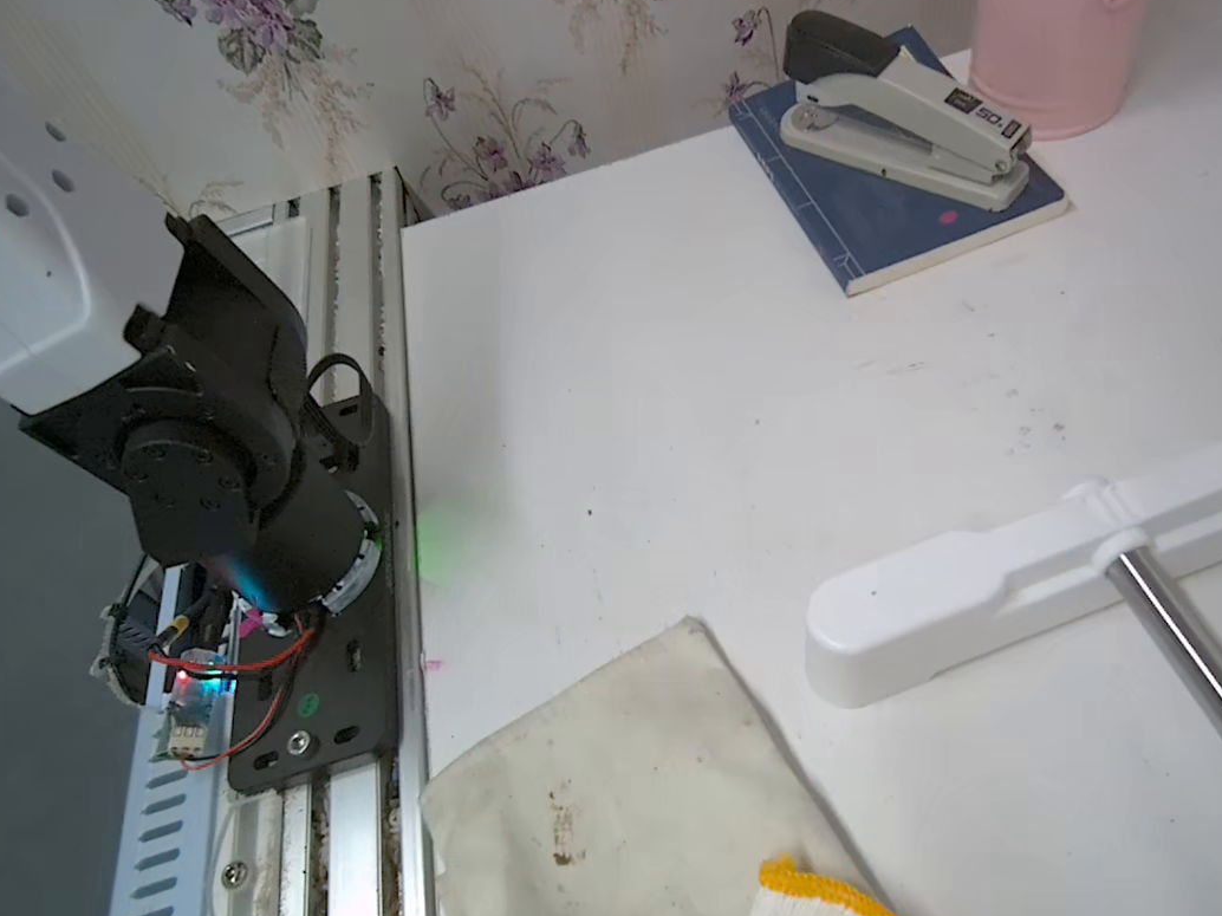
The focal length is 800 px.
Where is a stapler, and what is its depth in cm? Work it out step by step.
Location: (889, 117)
Edge pixels: (786, 72), (1024, 151)
Size in the image = √((1024 − 786)² + (151 − 72)²) = 251 px
Physical size ≈ 14.2 cm
Depth = focal length × physical size ÷ size in the image = 800 × 14.2 ÷ 251 = 45.3 cm
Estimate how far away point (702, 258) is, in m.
0.460
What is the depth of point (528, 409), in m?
0.423
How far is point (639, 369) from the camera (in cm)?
42.5
